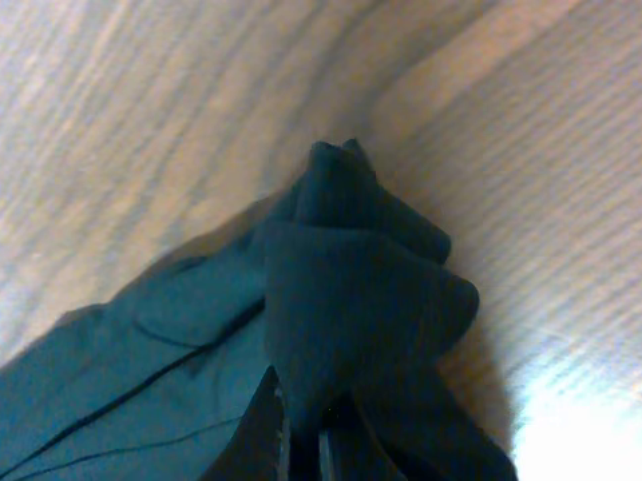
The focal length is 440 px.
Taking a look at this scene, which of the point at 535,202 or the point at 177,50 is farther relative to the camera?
the point at 177,50

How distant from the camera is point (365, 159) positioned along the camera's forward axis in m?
0.152

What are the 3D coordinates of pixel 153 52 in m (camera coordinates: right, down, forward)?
(-0.067, -0.075, 0.171)

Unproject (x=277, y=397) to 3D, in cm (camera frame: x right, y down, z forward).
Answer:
(-0.8, 2.8, 7.6)

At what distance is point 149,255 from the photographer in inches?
7.00

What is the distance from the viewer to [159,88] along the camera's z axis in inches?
6.74

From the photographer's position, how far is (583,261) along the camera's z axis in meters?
0.137

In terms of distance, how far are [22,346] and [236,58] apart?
16.6 cm

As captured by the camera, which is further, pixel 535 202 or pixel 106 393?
pixel 106 393

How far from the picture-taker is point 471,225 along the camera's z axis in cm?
14.5

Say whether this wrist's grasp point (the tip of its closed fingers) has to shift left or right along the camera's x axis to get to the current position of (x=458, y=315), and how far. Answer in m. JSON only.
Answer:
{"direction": "right", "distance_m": 0.049}

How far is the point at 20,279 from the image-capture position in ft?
0.647

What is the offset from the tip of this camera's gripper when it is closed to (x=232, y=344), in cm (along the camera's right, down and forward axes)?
(-3.2, 0.6, 7.5)

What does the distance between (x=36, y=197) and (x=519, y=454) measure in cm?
22.0

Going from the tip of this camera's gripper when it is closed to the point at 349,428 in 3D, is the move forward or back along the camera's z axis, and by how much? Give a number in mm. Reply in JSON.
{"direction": "back", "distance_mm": 29}

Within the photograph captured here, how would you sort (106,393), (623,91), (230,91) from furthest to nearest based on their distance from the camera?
(106,393)
(230,91)
(623,91)

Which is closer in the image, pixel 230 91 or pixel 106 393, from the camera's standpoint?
pixel 230 91

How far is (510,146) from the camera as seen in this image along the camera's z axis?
0.140 meters

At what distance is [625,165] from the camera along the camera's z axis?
132 mm

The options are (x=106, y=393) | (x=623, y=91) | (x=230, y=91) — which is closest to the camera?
(x=623, y=91)

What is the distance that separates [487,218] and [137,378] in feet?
0.503

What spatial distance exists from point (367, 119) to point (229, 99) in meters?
0.054

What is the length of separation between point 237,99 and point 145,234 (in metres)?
0.067

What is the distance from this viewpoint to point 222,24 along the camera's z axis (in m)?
0.162

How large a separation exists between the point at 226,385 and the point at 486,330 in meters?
0.099

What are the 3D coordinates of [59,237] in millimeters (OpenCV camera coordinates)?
(-117, -2, 189)

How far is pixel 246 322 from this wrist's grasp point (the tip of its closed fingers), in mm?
79
